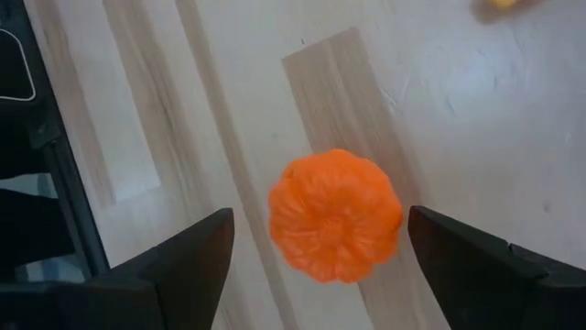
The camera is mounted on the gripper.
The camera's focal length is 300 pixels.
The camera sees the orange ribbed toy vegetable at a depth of 4.1 in.
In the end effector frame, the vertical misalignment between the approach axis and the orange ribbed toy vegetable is 0.1 in up.
